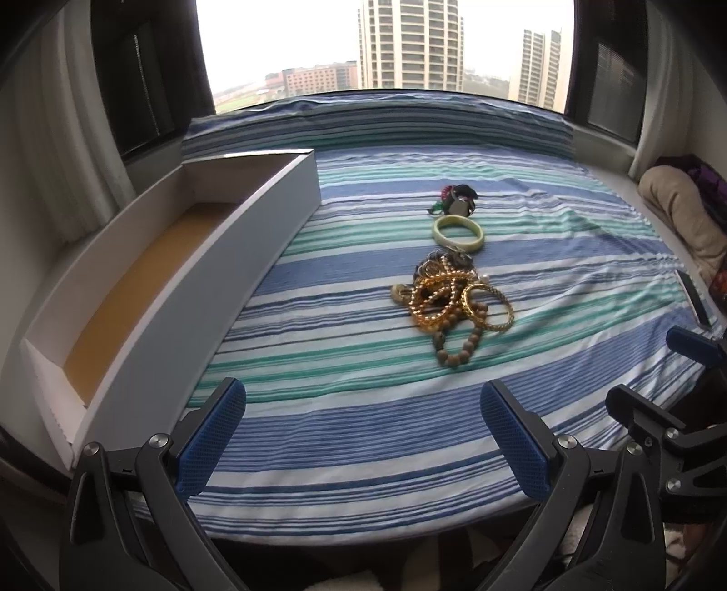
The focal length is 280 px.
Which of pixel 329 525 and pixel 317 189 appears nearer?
pixel 329 525

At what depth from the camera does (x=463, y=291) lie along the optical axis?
0.305 metres

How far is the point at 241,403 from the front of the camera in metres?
0.105

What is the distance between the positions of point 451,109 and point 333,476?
813 millimetres

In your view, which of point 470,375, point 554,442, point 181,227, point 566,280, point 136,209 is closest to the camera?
point 554,442

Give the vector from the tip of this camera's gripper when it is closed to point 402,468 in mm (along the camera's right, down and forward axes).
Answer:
(34, 102, 69)

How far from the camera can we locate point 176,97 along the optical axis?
54.8cm

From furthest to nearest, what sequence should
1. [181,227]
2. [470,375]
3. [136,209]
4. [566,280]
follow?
1. [181,227]
2. [136,209]
3. [566,280]
4. [470,375]

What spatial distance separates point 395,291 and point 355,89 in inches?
27.36

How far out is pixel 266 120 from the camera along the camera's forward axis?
0.575 m

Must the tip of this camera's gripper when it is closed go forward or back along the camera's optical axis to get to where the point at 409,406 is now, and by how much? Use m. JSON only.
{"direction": "forward", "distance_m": 0.104}

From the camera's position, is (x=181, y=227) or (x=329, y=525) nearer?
(x=329, y=525)

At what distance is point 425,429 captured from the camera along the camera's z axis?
8.65 inches

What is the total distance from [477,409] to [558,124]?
94.5 centimetres

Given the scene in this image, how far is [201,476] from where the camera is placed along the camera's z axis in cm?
6.7

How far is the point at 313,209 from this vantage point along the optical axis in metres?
0.433

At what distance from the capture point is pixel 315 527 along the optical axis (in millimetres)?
167

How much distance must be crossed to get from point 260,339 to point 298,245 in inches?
6.18

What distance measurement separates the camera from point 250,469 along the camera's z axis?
0.197 m

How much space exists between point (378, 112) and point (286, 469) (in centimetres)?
74.4

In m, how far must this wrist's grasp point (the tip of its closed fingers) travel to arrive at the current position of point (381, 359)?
0.141

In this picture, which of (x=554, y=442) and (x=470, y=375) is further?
(x=470, y=375)

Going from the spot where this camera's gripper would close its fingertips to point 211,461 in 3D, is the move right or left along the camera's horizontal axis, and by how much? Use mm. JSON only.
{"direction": "left", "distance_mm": 52}

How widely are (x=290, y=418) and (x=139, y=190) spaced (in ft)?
2.839

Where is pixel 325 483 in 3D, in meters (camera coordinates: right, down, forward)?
(-0.029, 0.149, 0.192)

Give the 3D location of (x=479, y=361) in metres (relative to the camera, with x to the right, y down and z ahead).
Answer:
(0.117, 0.060, 0.256)

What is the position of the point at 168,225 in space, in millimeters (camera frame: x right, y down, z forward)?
(-387, -152, 453)
